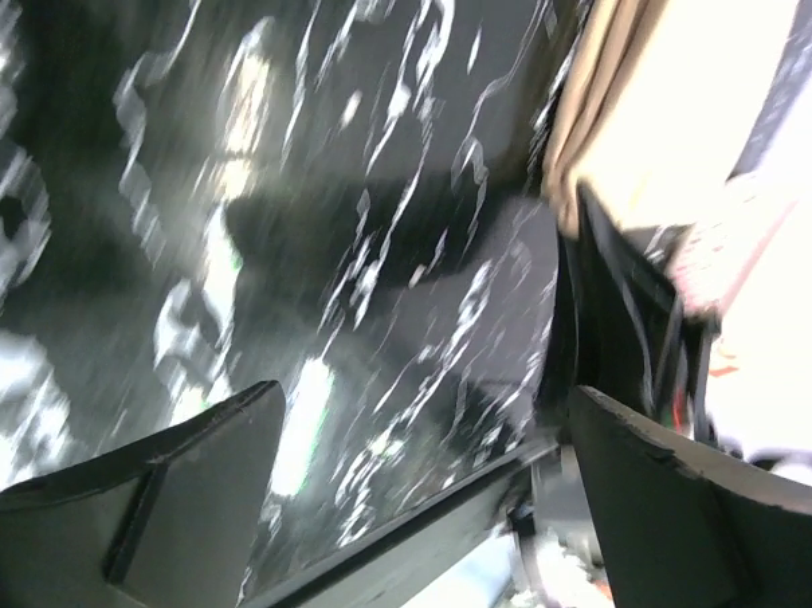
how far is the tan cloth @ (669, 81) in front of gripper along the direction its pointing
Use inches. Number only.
6.9
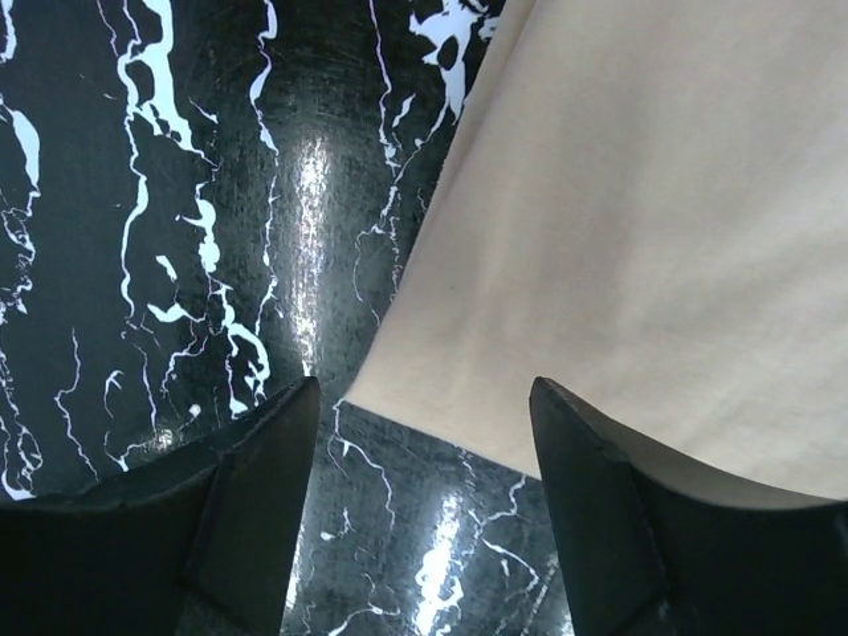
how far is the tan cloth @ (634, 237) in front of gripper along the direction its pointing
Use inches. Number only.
1.5
